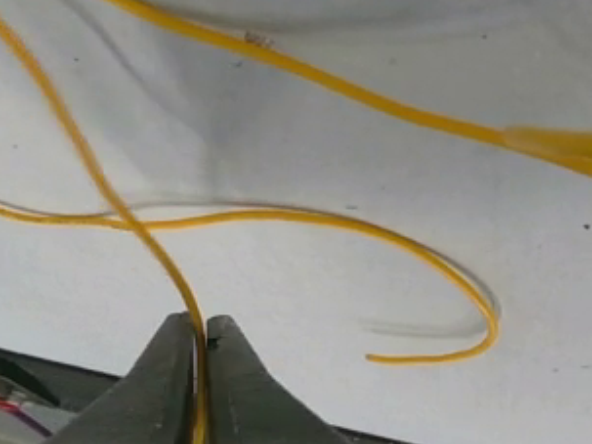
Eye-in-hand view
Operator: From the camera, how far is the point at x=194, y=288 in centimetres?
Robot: 21.2 cm.
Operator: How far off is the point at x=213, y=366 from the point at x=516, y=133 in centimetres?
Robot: 5.6 cm.
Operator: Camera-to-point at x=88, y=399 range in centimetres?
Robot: 43.0 cm.
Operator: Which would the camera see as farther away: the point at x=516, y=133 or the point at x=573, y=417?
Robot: The point at x=573, y=417.
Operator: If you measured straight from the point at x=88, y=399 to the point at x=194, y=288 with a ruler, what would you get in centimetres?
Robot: 25.1 cm.
